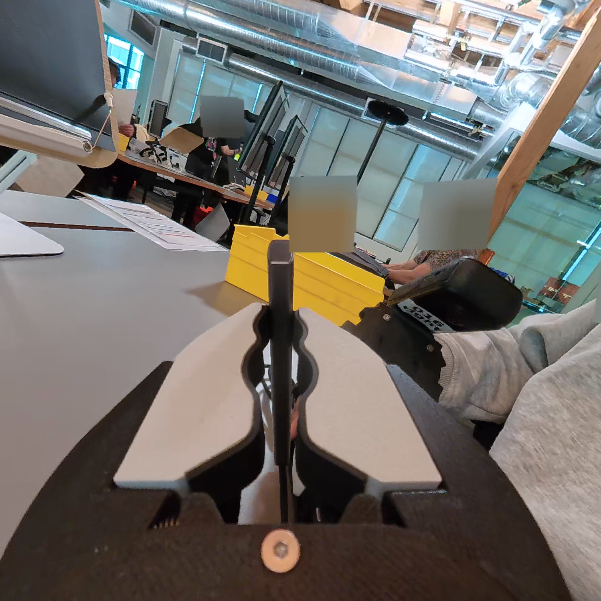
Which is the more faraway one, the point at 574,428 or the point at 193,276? the point at 193,276
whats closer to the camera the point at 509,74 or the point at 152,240 the point at 152,240
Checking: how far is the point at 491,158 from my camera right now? 490.6 centimeters
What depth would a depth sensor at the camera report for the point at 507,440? 28.6 centimeters
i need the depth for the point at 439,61 412.8 centimeters
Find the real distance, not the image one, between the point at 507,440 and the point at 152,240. 65.7 centimeters
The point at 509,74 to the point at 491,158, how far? 121.0 centimeters
